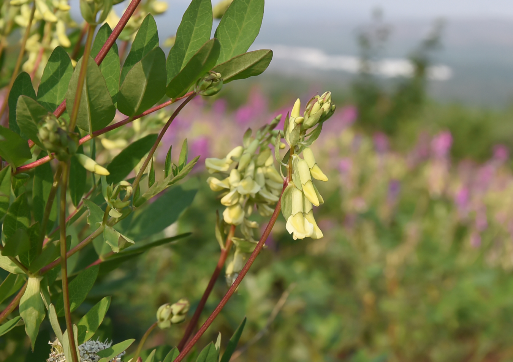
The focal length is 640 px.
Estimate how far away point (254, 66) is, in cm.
27.7
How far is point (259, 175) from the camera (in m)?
0.336
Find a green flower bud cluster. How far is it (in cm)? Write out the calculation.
Pixel: (57, 138)
Opposite edges: (43, 118), (71, 155)
Size in pixels = sqrt((71 - 43)**2 + (155 - 118)**2) = 46 px
Physical size ~ 1.6 cm
Depth = focal length * physical size / size in pixels = 640 * 1.6 / 46 = 22.3 cm
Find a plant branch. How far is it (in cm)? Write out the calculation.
Pixel: (102, 131)
Opposite edges: (16, 171), (192, 92)
Size in pixels = sqrt((192 - 16)**2 + (171 - 92)**2) = 193 px
Physical size ~ 8.2 cm
Depth = focal length * physical size / size in pixels = 640 * 8.2 / 193 = 27.2 cm
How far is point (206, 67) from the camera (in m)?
0.277
